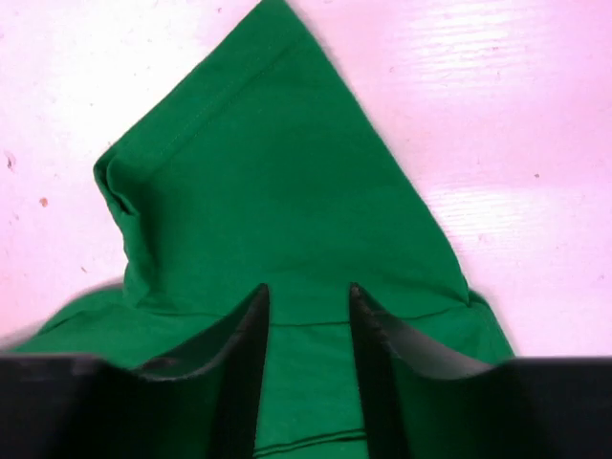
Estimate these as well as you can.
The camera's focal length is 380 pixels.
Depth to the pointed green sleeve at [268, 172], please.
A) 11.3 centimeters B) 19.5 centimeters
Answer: B
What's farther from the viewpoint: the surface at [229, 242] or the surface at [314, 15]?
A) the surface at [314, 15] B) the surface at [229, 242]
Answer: B
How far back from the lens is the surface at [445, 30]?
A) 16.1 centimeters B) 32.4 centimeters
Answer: A
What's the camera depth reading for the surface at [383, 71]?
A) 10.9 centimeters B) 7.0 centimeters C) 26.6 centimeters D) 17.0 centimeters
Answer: D
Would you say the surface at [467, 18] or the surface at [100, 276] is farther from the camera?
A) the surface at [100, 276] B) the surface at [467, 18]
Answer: A
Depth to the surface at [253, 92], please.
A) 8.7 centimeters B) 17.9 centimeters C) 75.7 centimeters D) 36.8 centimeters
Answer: B
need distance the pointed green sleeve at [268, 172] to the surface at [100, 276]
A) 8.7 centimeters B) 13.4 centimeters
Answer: B
